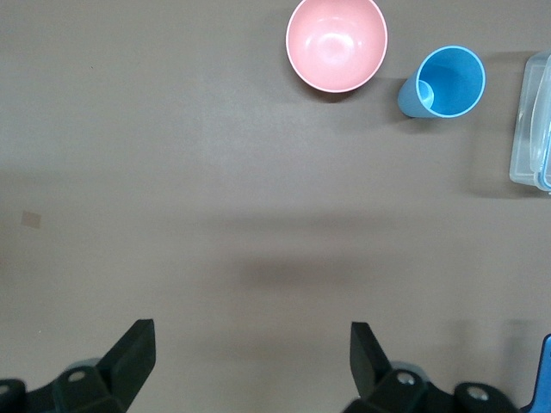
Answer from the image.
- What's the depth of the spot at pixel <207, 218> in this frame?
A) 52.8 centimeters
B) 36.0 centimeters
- A
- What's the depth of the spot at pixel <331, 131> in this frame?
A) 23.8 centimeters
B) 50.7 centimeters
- B
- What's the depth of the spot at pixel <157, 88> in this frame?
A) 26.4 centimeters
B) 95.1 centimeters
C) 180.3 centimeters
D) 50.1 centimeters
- D
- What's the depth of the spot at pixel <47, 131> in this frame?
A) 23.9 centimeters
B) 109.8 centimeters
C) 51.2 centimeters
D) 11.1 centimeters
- C
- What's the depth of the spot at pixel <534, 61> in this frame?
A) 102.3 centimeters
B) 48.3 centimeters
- B
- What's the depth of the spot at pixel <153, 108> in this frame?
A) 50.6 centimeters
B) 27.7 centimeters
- A
